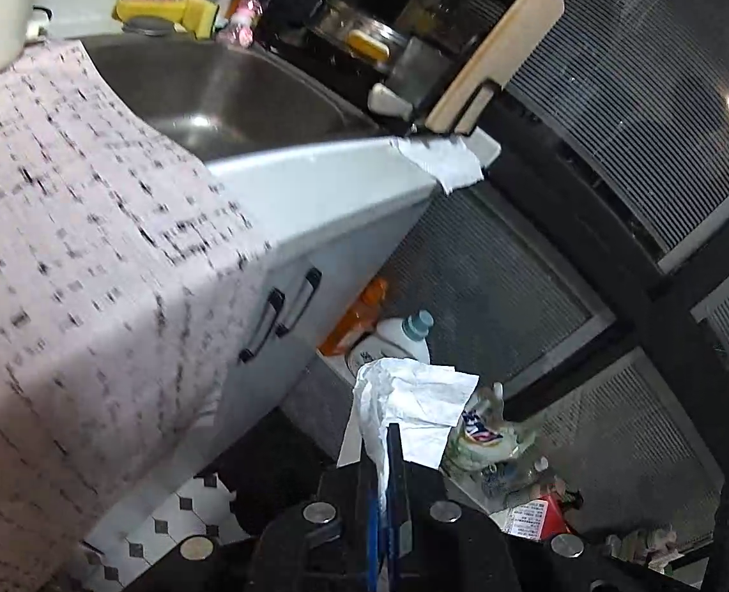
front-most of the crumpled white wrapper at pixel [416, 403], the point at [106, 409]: The crumpled white wrapper at pixel [416, 403]
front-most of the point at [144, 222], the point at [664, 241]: The point at [144, 222]
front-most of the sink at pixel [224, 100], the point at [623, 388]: The sink at pixel [224, 100]
